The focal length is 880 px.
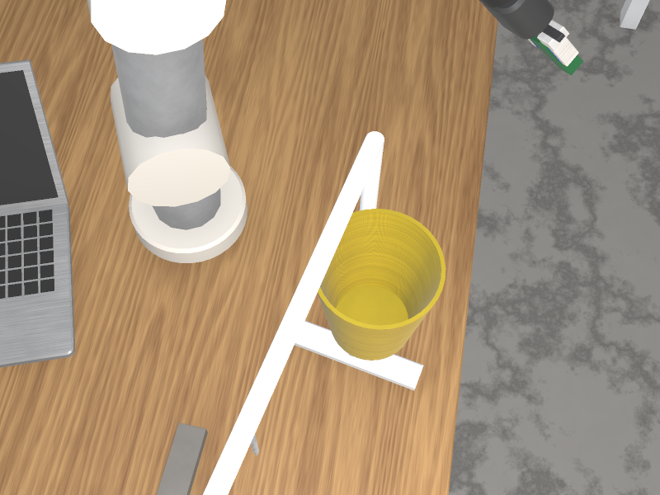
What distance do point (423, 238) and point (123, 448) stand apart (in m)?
0.509

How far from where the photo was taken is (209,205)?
3.398ft

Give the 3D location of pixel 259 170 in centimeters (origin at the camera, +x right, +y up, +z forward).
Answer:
(-9.1, 9.9, 113.5)

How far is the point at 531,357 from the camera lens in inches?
78.25

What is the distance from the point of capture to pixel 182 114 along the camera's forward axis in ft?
2.817

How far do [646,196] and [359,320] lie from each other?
1.681 m

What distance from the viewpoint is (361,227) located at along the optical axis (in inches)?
25.08

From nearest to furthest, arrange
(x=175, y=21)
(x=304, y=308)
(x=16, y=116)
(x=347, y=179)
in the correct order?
(x=304, y=308) → (x=347, y=179) → (x=175, y=21) → (x=16, y=116)

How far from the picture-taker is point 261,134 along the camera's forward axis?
1160mm

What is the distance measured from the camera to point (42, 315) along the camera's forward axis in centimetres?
102.9

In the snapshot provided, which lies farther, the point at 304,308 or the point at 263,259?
the point at 263,259

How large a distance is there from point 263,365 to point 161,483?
0.454 metres

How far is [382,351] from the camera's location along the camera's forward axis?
25.70 inches

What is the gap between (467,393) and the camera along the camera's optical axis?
1.948 metres

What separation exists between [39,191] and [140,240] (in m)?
0.139

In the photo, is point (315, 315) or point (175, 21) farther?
point (315, 315)

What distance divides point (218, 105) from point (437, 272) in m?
0.643

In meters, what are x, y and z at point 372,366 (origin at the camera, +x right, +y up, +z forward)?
(0.048, -0.136, 1.005)

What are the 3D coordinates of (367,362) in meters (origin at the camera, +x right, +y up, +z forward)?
(0.043, -0.131, 1.007)

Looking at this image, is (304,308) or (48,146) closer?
(304,308)

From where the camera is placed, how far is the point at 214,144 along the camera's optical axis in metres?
0.904

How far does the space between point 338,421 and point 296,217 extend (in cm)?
26.5

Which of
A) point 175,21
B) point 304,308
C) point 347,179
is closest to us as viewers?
point 304,308
